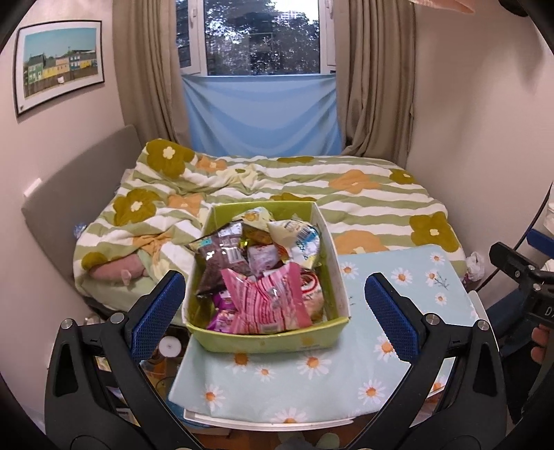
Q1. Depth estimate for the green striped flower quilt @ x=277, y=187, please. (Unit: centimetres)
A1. Around 118 cm.

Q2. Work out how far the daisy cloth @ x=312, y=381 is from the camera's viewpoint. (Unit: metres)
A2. I'd say 0.29 m.

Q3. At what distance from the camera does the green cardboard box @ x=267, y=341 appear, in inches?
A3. Depth: 11 in.

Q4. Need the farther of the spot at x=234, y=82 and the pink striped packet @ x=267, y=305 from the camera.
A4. I'd go with the spot at x=234, y=82.

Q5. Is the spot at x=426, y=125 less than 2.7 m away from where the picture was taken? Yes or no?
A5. Yes.

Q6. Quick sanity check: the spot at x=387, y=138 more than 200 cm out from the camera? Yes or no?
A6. No.

